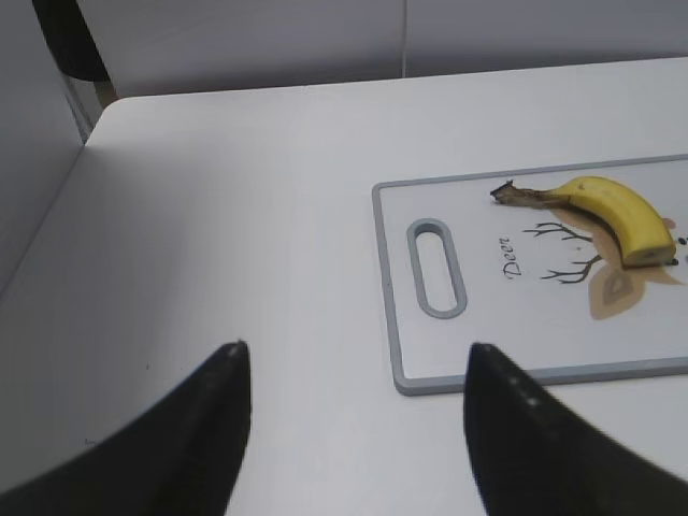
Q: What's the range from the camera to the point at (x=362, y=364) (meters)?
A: 0.407
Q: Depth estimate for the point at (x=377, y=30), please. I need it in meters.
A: 0.678
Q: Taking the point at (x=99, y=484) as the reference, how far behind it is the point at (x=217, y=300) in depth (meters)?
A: 0.393
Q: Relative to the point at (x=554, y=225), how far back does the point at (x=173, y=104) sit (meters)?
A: 0.198
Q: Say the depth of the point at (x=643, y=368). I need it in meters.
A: 0.383
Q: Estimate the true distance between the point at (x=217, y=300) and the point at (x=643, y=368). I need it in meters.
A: 0.337
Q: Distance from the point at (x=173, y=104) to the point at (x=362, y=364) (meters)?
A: 0.450
